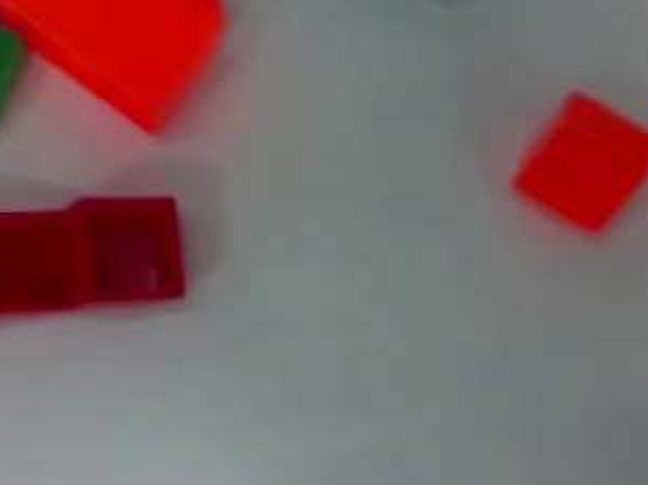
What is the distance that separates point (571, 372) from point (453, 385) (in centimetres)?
1.9

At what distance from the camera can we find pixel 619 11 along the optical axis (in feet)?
0.718

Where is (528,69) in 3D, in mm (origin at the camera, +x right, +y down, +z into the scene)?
(34, -28, 216)

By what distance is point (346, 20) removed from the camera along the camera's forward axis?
0.697 ft

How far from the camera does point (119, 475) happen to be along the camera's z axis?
19.8 centimetres

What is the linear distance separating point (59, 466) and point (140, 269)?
0.107ft

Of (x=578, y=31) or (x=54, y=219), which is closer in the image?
(x=54, y=219)

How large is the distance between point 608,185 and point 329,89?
1.82 inches

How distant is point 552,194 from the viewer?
20.6 cm

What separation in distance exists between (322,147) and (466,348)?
3.9cm

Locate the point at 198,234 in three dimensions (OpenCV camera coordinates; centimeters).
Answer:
(-2.0, -0.1, 20.5)

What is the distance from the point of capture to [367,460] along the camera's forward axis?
0.668 feet

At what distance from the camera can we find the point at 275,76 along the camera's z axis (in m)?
0.210

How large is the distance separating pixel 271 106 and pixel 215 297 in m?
0.032

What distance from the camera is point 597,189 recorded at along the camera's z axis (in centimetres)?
20.4

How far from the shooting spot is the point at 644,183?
21.6 centimetres

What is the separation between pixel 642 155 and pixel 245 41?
0.065 meters

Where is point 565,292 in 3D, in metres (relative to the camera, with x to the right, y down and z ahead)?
(0.039, 0.008, 0.212)

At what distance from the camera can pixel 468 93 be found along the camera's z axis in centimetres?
21.4
